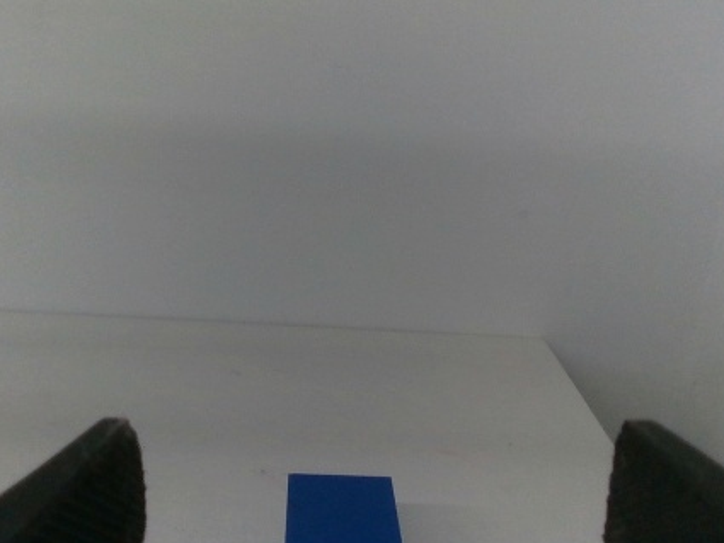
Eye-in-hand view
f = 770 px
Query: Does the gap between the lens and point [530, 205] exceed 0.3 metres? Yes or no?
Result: Yes
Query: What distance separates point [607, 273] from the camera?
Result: 0.679 metres
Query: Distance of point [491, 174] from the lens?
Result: 0.642 metres
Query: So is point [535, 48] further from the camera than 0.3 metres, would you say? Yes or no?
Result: Yes
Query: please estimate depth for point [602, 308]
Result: 0.690 metres
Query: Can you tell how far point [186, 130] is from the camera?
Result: 0.615 metres
